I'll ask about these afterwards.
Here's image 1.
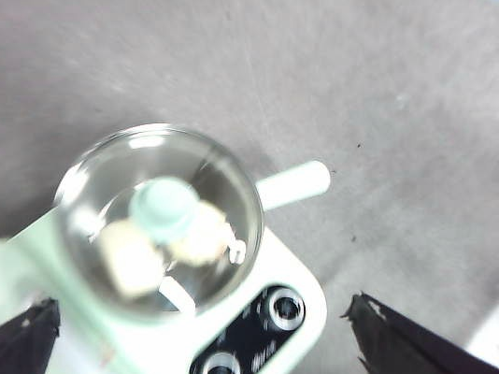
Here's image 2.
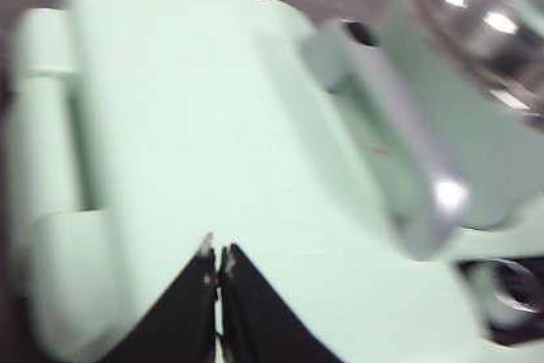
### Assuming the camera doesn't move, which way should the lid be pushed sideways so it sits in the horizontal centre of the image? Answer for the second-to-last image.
right

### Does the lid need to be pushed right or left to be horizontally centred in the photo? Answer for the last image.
left

